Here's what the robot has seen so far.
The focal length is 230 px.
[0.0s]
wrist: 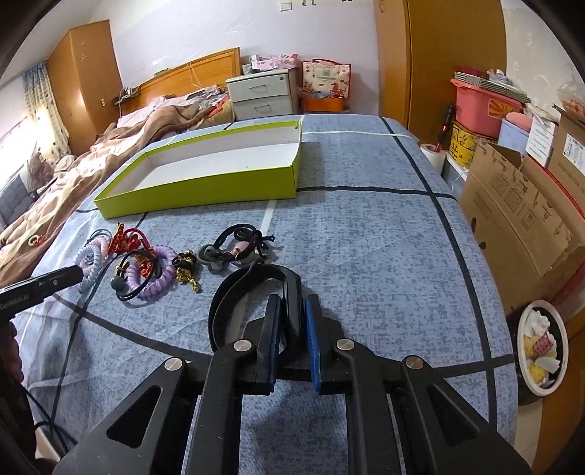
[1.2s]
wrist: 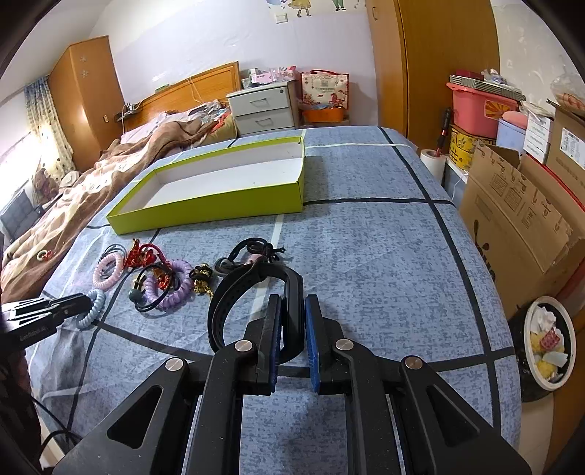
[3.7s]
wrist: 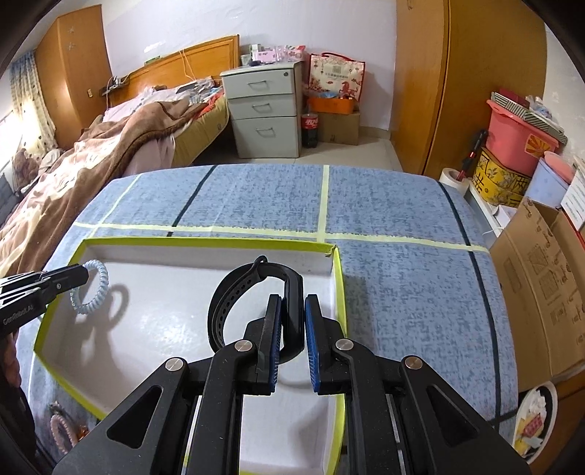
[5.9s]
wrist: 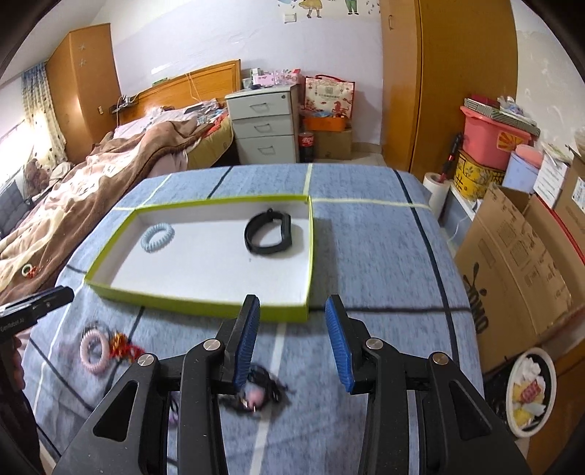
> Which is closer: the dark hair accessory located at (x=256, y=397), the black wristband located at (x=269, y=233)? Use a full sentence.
Between the dark hair accessory located at (x=256, y=397) and the black wristband located at (x=269, y=233), the one that comes first in depth is the dark hair accessory.
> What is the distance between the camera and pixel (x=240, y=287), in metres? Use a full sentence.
The camera is separated from pixel (x=240, y=287) by 0.214 m.
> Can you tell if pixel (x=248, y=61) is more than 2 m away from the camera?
Nope.
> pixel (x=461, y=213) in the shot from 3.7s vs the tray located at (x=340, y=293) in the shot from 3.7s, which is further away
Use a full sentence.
Seen from the camera, of pixel (x=461, y=213) in the shot from 3.7s and the tray located at (x=340, y=293) in the shot from 3.7s the further one is pixel (x=461, y=213) in the shot from 3.7s.
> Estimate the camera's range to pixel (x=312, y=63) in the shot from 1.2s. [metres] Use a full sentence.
The z-distance from the camera to pixel (x=312, y=63) in the shot from 1.2s is 1.291 m.
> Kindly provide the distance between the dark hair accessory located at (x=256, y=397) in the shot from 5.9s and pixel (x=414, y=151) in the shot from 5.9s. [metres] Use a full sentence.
A string stretched from the dark hair accessory located at (x=256, y=397) in the shot from 5.9s to pixel (x=414, y=151) in the shot from 5.9s would measure 1.065 m.
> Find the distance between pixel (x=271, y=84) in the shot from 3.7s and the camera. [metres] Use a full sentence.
From the lens, pixel (x=271, y=84) in the shot from 3.7s is about 0.924 m away.
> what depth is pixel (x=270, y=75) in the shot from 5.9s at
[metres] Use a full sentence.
Along the camera's viewing axis, pixel (x=270, y=75) in the shot from 5.9s is 1.233 m out.
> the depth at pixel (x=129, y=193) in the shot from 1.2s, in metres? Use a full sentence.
The distance between the camera and pixel (x=129, y=193) in the shot from 1.2s comes out to 0.286 m.
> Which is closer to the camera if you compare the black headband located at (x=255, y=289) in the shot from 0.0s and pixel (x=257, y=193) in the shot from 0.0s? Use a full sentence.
Between pixel (x=257, y=193) in the shot from 0.0s and the black headband located at (x=255, y=289) in the shot from 0.0s, the nearer to the camera turns out to be the black headband located at (x=255, y=289) in the shot from 0.0s.
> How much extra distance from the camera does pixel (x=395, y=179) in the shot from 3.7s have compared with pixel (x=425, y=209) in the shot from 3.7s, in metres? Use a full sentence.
The depth gap between pixel (x=425, y=209) in the shot from 3.7s and the farther pixel (x=395, y=179) in the shot from 3.7s is 0.036 m.
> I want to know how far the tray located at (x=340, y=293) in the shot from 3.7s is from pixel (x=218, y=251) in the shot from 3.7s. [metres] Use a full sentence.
The distance from the tray located at (x=340, y=293) in the shot from 3.7s to pixel (x=218, y=251) in the shot from 3.7s is 0.095 m.
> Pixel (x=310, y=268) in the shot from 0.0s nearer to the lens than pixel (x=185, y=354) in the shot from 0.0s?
Nope.
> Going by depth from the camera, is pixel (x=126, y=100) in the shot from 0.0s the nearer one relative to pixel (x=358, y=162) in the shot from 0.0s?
Nope.
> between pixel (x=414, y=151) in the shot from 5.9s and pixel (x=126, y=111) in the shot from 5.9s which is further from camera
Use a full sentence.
Of pixel (x=414, y=151) in the shot from 5.9s and pixel (x=126, y=111) in the shot from 5.9s, the camera is farther from pixel (x=126, y=111) in the shot from 5.9s.
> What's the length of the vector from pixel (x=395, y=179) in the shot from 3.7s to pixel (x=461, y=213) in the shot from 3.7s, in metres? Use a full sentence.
In the real scene, pixel (x=395, y=179) in the shot from 3.7s and pixel (x=461, y=213) in the shot from 3.7s are separated by 0.092 m, point to point.
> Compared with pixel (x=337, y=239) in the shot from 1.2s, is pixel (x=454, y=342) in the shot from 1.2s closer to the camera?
Yep.
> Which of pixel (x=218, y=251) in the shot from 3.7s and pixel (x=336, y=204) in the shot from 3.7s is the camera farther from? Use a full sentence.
As for pixel (x=218, y=251) in the shot from 3.7s and pixel (x=336, y=204) in the shot from 3.7s, the farther away is pixel (x=336, y=204) in the shot from 3.7s.
